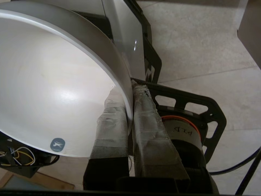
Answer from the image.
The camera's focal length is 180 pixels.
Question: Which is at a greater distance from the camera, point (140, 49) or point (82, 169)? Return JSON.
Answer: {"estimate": "point (82, 169)"}

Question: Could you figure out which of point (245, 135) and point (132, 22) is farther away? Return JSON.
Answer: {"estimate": "point (245, 135)"}

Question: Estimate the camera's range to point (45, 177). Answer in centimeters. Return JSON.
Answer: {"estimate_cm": 187.9}

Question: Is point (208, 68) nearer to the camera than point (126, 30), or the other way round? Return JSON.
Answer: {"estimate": "point (126, 30)"}

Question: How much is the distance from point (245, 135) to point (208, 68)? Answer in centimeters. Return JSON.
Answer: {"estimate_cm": 43.5}

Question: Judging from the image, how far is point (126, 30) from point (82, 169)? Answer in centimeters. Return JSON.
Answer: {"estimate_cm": 151.5}

